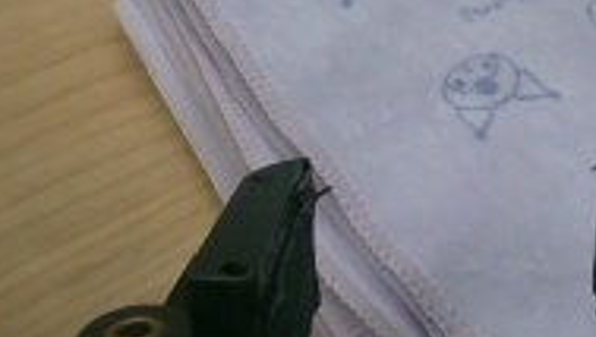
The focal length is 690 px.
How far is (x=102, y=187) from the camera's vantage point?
0.634 ft

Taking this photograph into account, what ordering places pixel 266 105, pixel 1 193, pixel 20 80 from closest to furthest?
pixel 266 105 < pixel 1 193 < pixel 20 80

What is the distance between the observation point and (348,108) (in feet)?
0.566

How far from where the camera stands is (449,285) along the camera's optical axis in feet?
0.469

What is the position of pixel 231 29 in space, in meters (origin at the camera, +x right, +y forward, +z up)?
(-0.017, 0.184, 0.037)

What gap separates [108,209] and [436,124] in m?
0.090

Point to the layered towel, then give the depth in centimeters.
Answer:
(537, 33), 18.6 centimeters

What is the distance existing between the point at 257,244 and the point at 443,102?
107 mm

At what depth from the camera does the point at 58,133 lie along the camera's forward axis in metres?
0.204

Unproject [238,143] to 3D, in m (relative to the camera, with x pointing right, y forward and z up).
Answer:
(-0.014, 0.175, 0.006)

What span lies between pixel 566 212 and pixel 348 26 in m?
0.078

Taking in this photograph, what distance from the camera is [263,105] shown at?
0.562 feet

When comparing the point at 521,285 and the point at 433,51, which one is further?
the point at 433,51

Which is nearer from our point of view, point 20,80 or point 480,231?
point 480,231

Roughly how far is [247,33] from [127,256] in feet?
0.215

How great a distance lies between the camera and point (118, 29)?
227 mm

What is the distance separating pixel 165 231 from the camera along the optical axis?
0.185 metres

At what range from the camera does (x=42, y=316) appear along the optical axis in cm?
17.3
